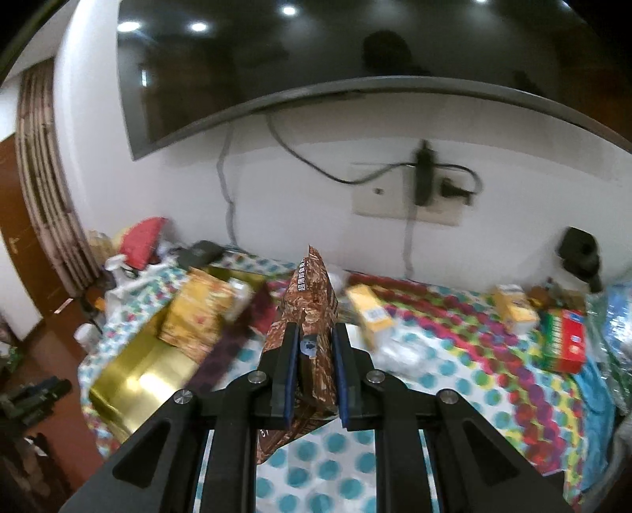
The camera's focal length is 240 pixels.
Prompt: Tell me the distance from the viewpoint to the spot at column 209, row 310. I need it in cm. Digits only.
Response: 32.8

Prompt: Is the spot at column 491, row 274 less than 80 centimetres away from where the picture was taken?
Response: Yes

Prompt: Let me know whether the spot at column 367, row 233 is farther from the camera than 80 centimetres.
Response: No

